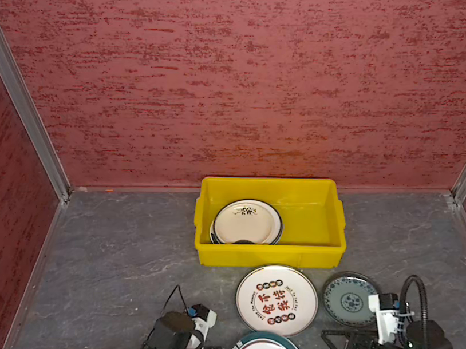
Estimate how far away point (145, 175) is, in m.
1.246
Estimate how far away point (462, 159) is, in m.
1.209
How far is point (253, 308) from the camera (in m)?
0.985
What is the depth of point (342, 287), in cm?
103.4
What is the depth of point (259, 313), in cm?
98.1
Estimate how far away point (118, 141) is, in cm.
115.2
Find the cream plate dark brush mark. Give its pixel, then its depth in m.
(238, 221), 1.112 m
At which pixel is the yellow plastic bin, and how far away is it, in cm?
(314, 220), 115.0 cm
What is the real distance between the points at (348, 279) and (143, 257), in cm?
53.4
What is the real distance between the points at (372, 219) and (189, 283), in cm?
55.3
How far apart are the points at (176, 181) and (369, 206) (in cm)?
58.3
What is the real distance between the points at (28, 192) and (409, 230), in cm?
103.7
